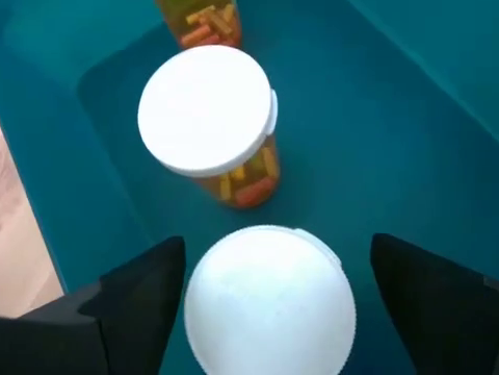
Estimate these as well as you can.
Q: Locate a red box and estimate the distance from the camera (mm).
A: This image doesn't seem to have a red box in it.
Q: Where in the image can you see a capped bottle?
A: (267,302)
